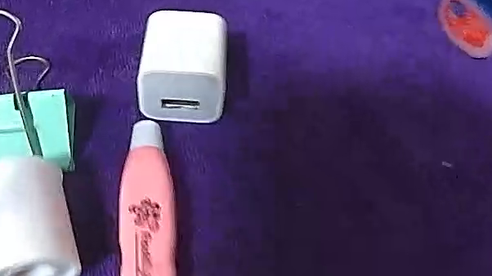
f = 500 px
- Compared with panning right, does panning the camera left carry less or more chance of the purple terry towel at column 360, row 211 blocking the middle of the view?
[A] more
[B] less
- B
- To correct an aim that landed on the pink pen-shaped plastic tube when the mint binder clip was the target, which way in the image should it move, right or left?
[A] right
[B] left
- B
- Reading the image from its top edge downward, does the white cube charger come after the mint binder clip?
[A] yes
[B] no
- B
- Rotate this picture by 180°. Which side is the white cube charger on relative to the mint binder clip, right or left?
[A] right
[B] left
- B
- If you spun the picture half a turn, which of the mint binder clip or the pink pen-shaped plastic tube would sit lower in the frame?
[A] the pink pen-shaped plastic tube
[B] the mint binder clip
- B
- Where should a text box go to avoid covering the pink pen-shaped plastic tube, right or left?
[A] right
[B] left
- A
